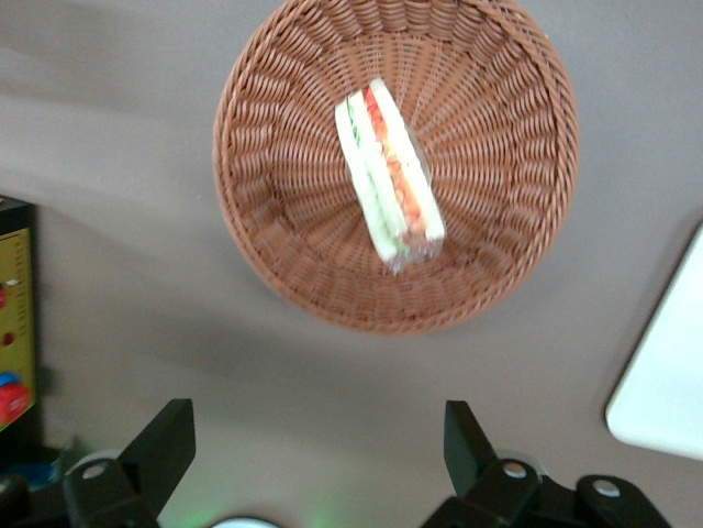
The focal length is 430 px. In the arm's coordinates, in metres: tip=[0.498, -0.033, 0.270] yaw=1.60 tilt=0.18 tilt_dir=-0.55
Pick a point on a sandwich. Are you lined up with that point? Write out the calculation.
Sandwich: at (387, 171)
Spot straight below the gripper: (367, 239)
Error right in the image ≈ 0.019 m
Error up in the image ≈ 0.072 m
Image right, in the arm's axes = (cos(yaw), sin(yaw)) = (cos(1.60), sin(1.60)) = (-0.029, 1.000)
Image up, in the arm's axes = (-sin(yaw), cos(yaw)) = (-1.000, -0.029)
Move = error right × image right + error up × image up = 0.019 × (-0.029, 1.000) + 0.072 × (-1.000, -0.029) = (-0.073, 0.017) m
Target = tip + move = (0.498, -0.033) + (-0.073, 0.017) = (0.425, -0.016) m
Distance to move = √((-0.073)² + 0.017²) = 0.075 m
Lined up (within 0.02 m)? 0.075 ≥ 0.02, so no
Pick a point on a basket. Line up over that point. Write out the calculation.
Basket: at (286, 254)
Spot straight below the gripper: (367, 239)
Error right in the image ≈ -0.075 m
Error up in the image ≈ -0.011 m
Image right, in the arm's axes = (cos(yaw), sin(yaw)) = (cos(1.60), sin(1.60)) = (-0.029, 1.000)
Image up, in the arm's axes = (-sin(yaw), cos(yaw)) = (-1.000, -0.029)
Move = error right × image right + error up × image up = -0.075 × (-0.029, 1.000) + (-0.011) × (-1.000, -0.029) = (0.013, -0.075) m
Target = tip + move = (0.498, -0.033) + (0.013, -0.075) = (0.511, -0.108) m
Distance to move = √(0.013² + (-0.075)²) = 0.076 m
Lined up already (within 0.02 m)? 0.076 ≥ 0.02, so no
